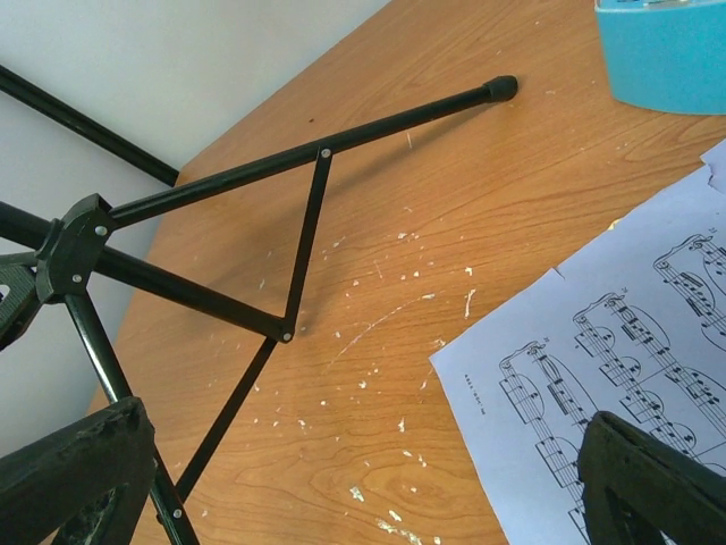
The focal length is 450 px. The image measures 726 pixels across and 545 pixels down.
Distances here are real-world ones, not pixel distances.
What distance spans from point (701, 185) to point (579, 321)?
88mm

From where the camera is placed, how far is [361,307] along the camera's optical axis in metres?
0.36

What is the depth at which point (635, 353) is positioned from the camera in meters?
0.21

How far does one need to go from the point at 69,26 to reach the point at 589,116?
2.527 feet

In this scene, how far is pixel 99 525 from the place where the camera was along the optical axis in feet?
0.26

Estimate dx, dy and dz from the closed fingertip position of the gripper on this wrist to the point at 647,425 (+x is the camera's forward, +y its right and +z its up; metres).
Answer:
(0.098, 0.124, -0.035)

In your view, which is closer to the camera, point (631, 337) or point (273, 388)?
point (631, 337)

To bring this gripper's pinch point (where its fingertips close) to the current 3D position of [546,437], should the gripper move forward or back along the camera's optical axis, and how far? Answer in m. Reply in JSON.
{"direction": "forward", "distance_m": 0.122}

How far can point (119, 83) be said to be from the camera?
0.77m

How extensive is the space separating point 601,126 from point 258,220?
1.321 ft

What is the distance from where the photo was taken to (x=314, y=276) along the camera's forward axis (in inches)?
16.76

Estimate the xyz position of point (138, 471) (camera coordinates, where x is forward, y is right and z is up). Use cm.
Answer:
(9.2, -4.7, -4.2)

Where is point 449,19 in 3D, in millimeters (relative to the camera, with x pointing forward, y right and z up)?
(455, 90, 258)

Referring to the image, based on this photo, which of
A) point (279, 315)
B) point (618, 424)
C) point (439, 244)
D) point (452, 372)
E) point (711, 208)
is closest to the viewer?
point (618, 424)

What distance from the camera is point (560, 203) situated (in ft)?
0.91

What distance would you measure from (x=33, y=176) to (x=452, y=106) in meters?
0.80

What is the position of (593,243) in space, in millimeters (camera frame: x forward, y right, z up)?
(245, 129, 15)

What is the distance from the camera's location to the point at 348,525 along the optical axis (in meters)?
0.28

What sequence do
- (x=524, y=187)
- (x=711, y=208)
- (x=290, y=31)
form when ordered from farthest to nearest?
(x=290, y=31) > (x=524, y=187) > (x=711, y=208)

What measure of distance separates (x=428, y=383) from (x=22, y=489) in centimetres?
24.7

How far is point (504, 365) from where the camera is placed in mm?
247

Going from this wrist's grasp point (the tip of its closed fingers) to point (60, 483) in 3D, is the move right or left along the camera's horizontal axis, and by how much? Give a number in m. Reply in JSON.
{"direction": "left", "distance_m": 0.049}

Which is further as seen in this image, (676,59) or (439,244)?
(439,244)

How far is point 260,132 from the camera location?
2.290 ft

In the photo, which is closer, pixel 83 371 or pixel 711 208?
pixel 711 208

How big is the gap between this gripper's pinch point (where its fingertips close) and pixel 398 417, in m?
0.21

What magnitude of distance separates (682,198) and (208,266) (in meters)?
0.54
